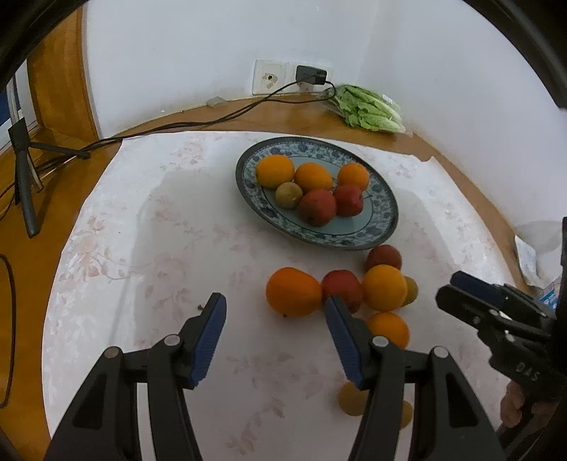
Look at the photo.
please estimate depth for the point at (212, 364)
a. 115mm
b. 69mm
a.
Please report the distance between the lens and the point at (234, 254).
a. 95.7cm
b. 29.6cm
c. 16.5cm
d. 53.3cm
c.
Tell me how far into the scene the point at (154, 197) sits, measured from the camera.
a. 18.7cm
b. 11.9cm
a.
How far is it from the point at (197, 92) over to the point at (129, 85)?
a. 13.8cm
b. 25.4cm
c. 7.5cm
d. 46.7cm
a.
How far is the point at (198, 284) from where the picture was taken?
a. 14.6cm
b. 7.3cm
a.
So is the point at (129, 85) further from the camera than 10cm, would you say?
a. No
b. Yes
b.
